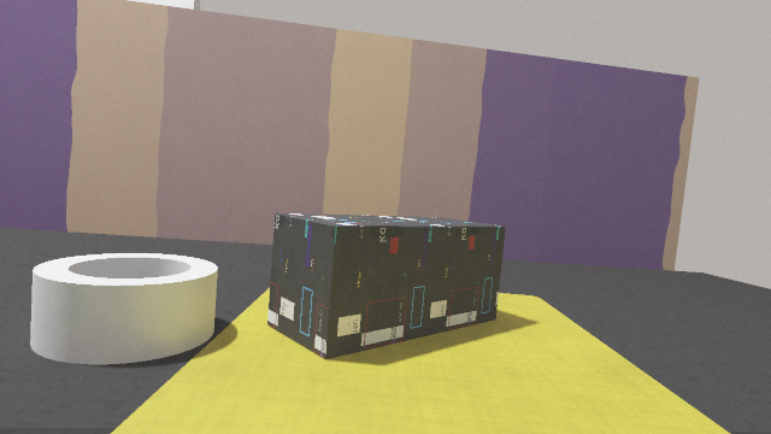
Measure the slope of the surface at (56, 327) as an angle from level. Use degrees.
around 90 degrees
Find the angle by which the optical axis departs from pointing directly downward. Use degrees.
around 86 degrees
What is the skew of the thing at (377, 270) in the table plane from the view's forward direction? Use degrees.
around 48 degrees
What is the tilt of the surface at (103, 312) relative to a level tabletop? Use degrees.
around 90 degrees
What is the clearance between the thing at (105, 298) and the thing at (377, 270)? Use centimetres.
around 4 cm
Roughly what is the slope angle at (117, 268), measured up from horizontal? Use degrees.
around 90 degrees
